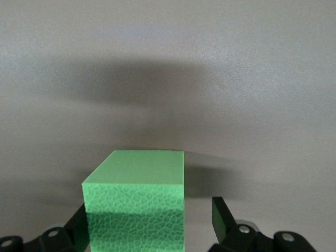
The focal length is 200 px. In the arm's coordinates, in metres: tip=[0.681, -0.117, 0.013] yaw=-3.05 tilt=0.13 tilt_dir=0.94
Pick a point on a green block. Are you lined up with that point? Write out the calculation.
Green block: pixel (137, 211)
Where the gripper would land: (156, 201)
Offset right in the image ≈ -0.005 m
Offset up in the image ≈ 0.020 m (as if seen from straight overhead; perspective puts the point's pixel below the landing spot)
Image right, in the arm's axes = (cos(yaw), sin(yaw)) = (cos(-3.05), sin(-3.05)) = (-0.996, -0.091)
Image up, in the arm's axes = (-sin(yaw), cos(yaw)) = (0.091, -0.996)
Move = offset right * image right + offset up * image up = -0.005 * (-0.996, -0.091) + 0.020 * (0.091, -0.996) = (0.007, -0.019) m
Target = tip + move = (0.681, -0.117) + (0.007, -0.019) = (0.688, -0.136) m
Distance to move = sqrt(0.007^2 + (-0.019)^2) = 0.02025 m
Lined up (within 0.02 m)? 0.02025 >= 0.02, so no
